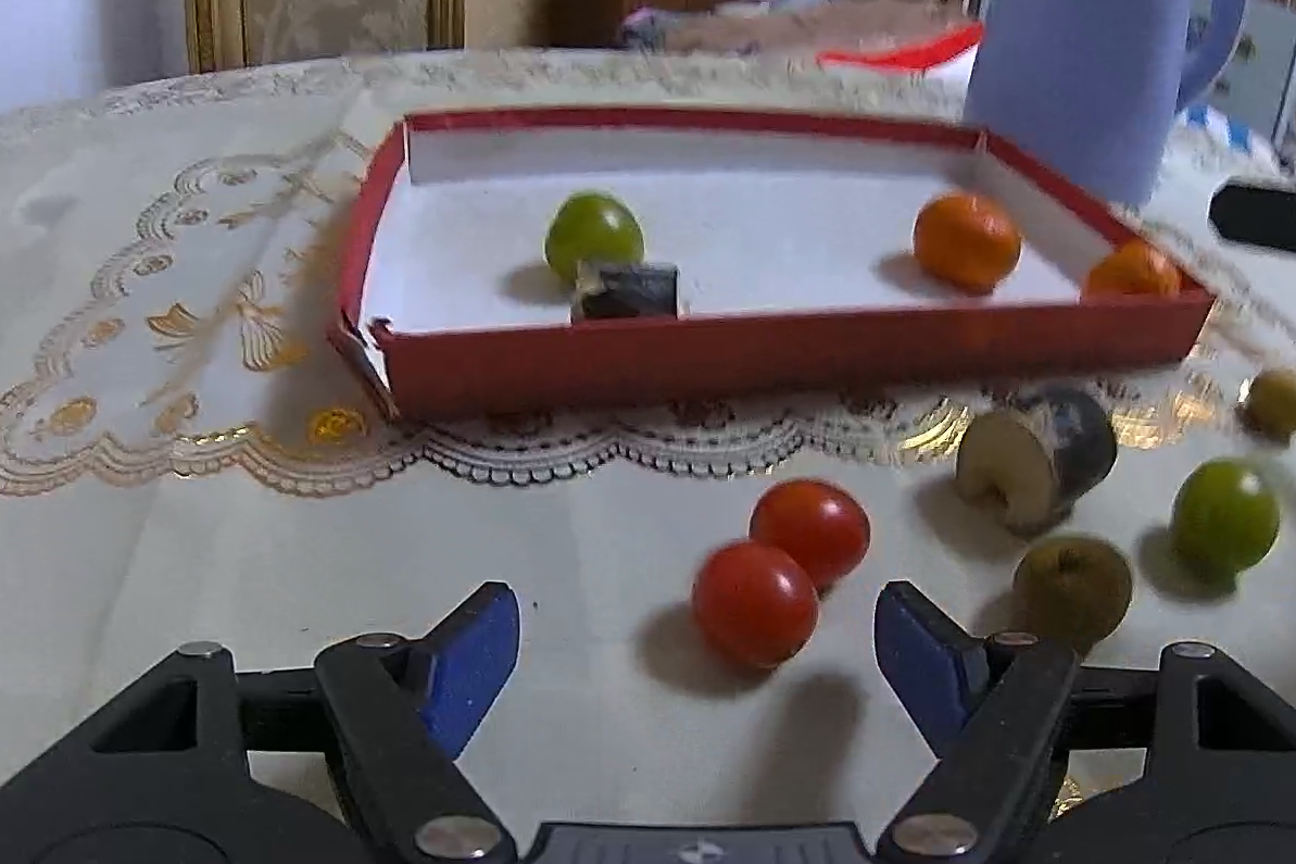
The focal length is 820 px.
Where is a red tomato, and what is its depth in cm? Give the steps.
Pixel: (757, 603)
Opposite edges: (703, 566), (807, 640)
Span in the image = √((807 − 703)² + (640 − 566)²) = 128 px
True span ≈ 2.7 cm
Depth = focal length × true span ÷ span in the image = 820 × 2.7 ÷ 128 = 17.3 cm
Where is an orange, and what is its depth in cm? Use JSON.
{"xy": [963, 236], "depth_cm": 31.2}
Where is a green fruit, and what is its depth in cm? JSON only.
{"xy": [1228, 511], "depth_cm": 19.0}
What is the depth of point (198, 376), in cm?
22.4
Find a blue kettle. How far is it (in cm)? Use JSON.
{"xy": [1083, 69], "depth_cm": 44.8}
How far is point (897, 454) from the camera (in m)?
0.235
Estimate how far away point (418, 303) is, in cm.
27.3
